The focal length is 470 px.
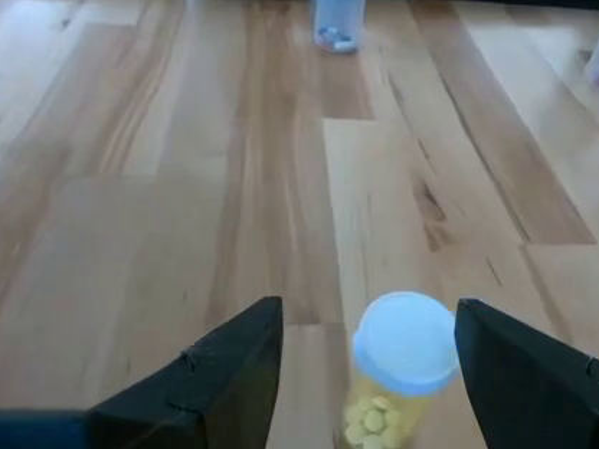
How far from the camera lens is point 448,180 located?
0.824 ft

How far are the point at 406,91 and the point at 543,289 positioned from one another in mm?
169

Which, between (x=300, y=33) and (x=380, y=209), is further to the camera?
(x=300, y=33)

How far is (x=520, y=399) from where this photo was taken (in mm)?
75

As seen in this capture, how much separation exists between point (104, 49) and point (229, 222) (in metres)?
0.189

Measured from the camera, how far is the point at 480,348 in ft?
0.293

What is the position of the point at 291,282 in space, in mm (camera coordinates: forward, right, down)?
(200, -3, 25)

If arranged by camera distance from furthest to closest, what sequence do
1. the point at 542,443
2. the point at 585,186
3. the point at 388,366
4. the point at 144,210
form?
the point at 585,186 > the point at 144,210 > the point at 388,366 > the point at 542,443

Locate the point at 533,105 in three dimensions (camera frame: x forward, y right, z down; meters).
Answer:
(0.310, 0.161, -0.082)

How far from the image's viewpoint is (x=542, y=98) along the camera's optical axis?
0.317 m

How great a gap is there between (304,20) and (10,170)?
246mm

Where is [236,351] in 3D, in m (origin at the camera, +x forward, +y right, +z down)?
(0.076, -0.010, 0.021)

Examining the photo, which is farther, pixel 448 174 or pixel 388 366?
pixel 448 174

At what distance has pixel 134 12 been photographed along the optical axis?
37.7 cm

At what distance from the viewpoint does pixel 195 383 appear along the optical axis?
0.066 meters

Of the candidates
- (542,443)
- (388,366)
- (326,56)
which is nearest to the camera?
(542,443)

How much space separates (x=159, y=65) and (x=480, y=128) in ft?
0.702

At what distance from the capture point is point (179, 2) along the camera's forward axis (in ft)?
1.295

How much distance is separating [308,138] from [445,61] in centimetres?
15.0

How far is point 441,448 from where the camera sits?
0.154 m

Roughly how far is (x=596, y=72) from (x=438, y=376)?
32.9 cm

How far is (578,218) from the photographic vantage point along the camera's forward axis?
0.235 meters

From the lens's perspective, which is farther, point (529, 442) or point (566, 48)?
point (566, 48)
